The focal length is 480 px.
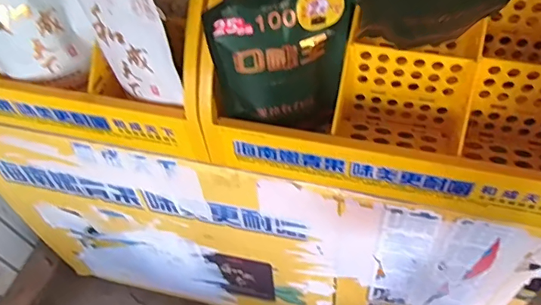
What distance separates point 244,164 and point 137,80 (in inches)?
7.13

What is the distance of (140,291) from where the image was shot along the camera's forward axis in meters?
1.35

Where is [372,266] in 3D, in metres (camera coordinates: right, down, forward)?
(0.181, 0.201, 0.841)

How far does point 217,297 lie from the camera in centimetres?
116.6

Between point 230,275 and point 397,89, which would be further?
point 230,275

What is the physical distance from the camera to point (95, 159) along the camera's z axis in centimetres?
79.7

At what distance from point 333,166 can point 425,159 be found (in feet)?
0.38

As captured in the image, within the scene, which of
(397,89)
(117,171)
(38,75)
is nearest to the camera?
(397,89)

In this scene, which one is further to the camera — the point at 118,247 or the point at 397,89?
the point at 118,247

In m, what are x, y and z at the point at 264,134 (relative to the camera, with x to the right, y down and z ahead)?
(-0.006, -0.023, 0.612)

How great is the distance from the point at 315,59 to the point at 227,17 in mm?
117

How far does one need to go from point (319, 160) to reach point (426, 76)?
0.563 ft

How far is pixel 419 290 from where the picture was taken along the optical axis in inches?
34.66

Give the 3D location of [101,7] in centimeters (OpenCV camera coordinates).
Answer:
(-19.8, -17.1, 57.6)

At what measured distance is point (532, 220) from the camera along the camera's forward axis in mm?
588

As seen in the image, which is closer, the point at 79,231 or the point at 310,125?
the point at 310,125

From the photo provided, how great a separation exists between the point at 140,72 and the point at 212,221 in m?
0.32

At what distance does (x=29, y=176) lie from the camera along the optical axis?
924mm

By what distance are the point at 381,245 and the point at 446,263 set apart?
0.11m

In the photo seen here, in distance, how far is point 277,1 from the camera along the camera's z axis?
0.51 meters

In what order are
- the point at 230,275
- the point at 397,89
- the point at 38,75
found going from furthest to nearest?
the point at 230,275 → the point at 38,75 → the point at 397,89

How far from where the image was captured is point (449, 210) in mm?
630

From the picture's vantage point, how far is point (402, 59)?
0.58m
